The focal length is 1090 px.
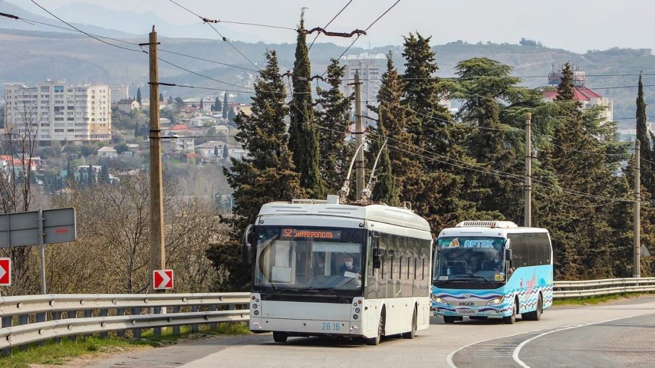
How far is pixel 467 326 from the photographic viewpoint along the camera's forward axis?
31469 millimetres

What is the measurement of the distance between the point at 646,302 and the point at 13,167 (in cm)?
2944

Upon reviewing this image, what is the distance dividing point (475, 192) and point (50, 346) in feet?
178

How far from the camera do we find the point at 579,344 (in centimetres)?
2295

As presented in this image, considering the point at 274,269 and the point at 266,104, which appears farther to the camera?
the point at 266,104

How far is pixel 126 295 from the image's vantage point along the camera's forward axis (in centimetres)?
2017

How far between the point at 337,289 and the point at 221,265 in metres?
37.2

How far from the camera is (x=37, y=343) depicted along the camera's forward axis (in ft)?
55.3

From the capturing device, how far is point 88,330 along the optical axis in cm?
1880

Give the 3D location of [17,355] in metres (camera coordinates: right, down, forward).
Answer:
(-4.45, 2.46, 15.69)

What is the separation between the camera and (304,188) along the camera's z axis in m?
51.8

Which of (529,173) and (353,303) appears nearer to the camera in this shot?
(353,303)

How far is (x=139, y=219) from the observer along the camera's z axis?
194ft

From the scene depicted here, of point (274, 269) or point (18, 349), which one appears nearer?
point (18, 349)

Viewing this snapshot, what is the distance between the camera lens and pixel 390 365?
17078 mm

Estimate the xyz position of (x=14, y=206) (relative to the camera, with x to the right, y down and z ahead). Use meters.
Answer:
(-11.99, 0.86, 41.81)

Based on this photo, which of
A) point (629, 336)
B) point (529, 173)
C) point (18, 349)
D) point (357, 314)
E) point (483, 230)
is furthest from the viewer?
point (529, 173)

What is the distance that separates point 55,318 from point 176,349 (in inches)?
101

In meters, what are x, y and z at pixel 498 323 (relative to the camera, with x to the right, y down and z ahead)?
(5.18, 4.25, 33.19)

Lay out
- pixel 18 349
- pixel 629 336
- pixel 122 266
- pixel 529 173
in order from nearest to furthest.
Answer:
pixel 18 349, pixel 629 336, pixel 529 173, pixel 122 266

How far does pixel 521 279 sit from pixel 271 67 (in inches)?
988

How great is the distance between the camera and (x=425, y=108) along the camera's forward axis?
221ft

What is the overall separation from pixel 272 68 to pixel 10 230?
3754 cm
